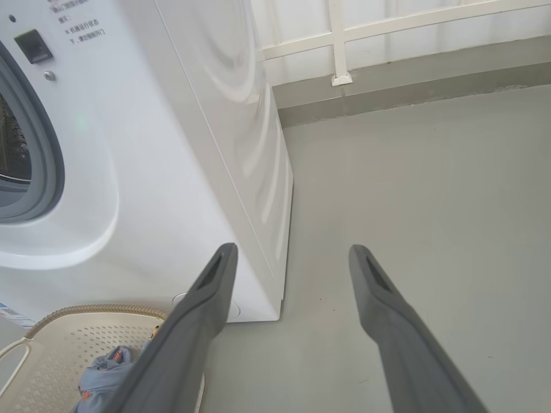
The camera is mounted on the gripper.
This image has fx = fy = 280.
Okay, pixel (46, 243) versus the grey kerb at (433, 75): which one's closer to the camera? pixel (46, 243)
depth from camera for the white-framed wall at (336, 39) approx. 923 millimetres
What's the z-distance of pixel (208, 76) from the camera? approx. 306 millimetres
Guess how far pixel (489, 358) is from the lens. approx. 368 millimetres
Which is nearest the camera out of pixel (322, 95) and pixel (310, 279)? pixel (310, 279)
